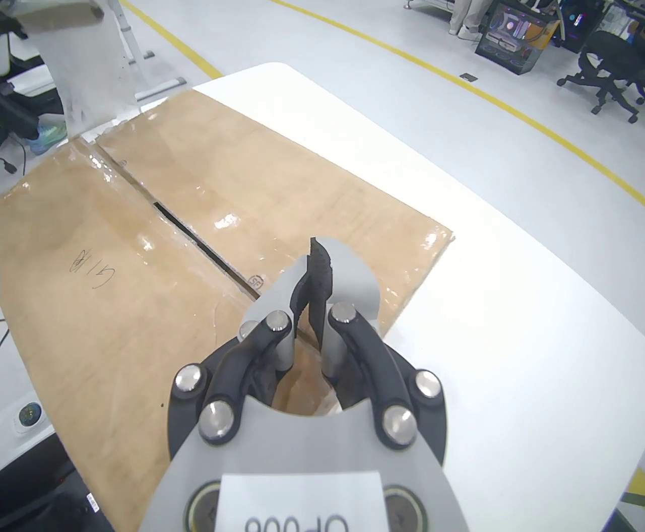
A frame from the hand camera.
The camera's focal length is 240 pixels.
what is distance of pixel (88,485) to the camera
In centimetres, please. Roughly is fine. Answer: 10 centimetres
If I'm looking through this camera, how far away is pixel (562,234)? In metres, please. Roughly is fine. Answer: 1.11 metres
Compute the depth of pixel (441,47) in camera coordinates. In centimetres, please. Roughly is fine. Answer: 204 centimetres
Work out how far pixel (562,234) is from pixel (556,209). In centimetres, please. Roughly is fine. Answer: 16 centimetres
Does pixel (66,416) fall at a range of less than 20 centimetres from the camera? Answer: Yep
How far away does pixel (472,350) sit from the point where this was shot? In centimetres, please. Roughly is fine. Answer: 28 centimetres
